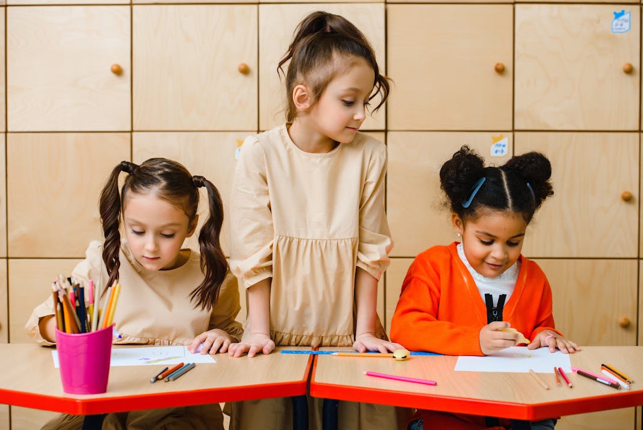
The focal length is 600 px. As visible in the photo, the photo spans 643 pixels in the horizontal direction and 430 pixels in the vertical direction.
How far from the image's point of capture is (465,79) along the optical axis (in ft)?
7.83

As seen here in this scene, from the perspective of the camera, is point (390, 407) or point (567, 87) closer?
point (390, 407)

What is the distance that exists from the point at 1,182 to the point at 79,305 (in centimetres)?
168

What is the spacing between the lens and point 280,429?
4.73 feet

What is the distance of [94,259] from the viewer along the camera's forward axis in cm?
155

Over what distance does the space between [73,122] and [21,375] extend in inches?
59.3

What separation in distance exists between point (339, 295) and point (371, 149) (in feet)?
1.25

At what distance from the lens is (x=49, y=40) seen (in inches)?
94.8

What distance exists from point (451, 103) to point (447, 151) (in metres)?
0.19

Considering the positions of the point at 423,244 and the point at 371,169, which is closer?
the point at 371,169

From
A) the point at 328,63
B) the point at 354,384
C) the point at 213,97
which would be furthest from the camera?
the point at 213,97

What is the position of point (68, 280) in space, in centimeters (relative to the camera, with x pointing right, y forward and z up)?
(-46, 110, -12)

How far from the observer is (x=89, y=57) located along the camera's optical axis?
2412mm

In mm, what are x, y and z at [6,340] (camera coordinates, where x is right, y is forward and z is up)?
(-1289, 2456, -513)

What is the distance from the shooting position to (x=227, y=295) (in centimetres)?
166

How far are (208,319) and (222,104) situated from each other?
42.4 inches

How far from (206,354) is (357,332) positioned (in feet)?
1.30

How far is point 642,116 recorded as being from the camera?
7.92 ft

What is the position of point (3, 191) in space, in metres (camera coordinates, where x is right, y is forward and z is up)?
(-1.29, 2.44, 0.09)

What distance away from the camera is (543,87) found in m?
2.40

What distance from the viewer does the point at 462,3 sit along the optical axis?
237 cm

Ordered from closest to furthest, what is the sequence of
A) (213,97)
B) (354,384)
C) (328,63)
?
(354,384) → (328,63) → (213,97)
